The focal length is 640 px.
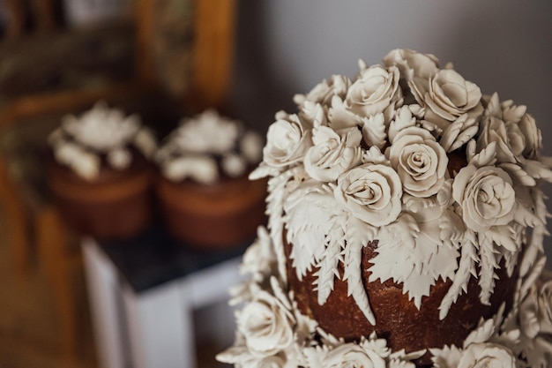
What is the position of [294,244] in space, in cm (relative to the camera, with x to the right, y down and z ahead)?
(2, 7, 71)

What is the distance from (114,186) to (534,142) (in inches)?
38.6

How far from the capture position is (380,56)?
1276mm

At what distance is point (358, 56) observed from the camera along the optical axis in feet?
4.48

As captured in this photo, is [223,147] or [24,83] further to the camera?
[24,83]

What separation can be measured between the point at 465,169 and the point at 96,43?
1.63m

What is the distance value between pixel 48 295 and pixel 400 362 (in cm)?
178

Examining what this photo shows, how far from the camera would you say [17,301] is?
2.18 meters

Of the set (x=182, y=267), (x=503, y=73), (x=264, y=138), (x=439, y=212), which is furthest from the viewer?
(x=264, y=138)

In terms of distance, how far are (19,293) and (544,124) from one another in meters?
1.86

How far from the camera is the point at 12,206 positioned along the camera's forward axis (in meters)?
2.16

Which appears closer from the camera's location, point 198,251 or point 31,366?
point 198,251

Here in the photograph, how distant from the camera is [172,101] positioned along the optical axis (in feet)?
6.23

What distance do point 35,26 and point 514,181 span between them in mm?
1801

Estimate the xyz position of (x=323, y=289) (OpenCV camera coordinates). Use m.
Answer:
(0.05, 0.11, 0.69)

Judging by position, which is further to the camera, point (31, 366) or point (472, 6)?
point (31, 366)

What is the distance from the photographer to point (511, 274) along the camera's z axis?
28.1 inches

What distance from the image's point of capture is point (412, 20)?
45.7 inches

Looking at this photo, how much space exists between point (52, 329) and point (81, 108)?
717 mm

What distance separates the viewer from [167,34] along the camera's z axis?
1.81 metres

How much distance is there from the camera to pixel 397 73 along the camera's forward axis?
2.23ft

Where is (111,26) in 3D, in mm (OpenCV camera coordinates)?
(-517, -493, 2008)

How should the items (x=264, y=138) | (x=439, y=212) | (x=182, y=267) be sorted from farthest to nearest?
(x=264, y=138)
(x=182, y=267)
(x=439, y=212)
